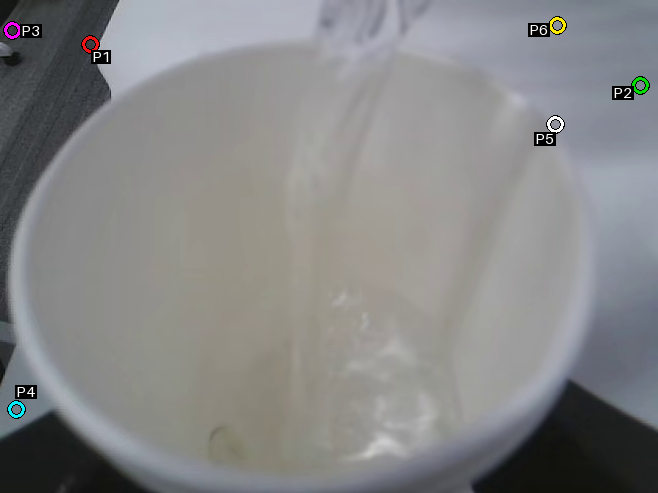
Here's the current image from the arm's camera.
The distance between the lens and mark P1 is 61.4 in.
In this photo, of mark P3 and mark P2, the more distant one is mark P3.
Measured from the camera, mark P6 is 11.5 in away.
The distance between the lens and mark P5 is 9.6 in.
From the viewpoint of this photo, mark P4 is 7.2 in away.
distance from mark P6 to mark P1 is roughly 63.0 in
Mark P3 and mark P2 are 77.2 in apart.
